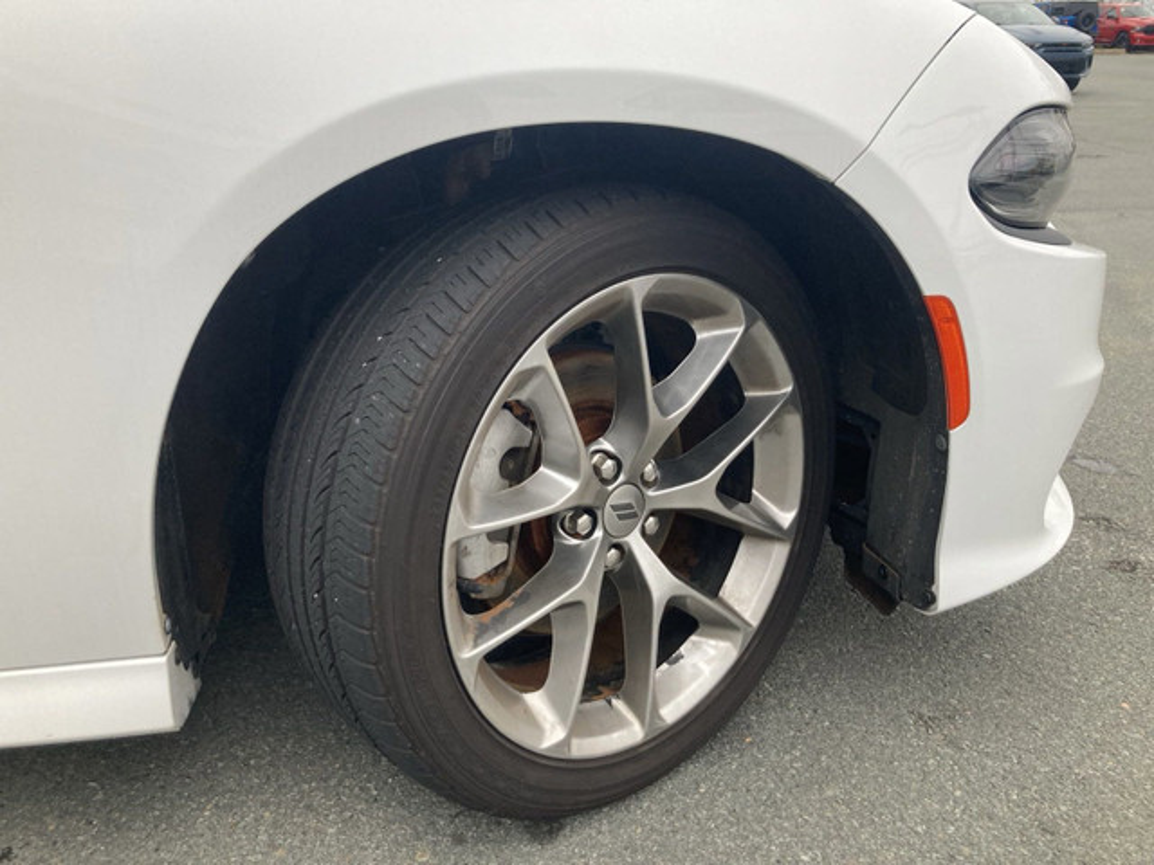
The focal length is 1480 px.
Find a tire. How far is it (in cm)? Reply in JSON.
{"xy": [563, 496], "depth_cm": 161.8}
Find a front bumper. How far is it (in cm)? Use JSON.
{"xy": [996, 312], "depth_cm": 169.5}
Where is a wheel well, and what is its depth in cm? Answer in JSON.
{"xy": [502, 168], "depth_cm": 163.5}
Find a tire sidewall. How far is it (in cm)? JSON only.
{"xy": [446, 455], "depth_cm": 151.8}
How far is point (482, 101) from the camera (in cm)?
143.4
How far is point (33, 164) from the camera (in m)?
1.34
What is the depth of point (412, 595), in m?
1.54
